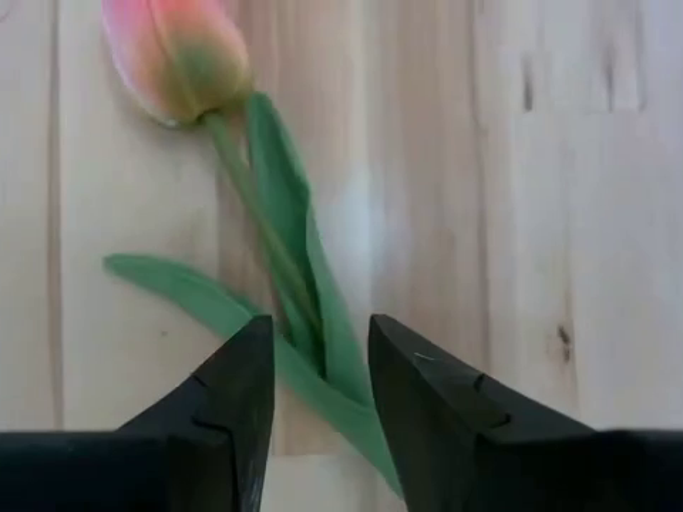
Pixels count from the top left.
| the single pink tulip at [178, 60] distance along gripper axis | 0.029 m |
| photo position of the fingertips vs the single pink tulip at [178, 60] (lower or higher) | Lower |
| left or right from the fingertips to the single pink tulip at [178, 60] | Left |
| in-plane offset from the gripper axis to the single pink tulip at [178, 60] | Left by 0.036 m, up by 0.062 m |
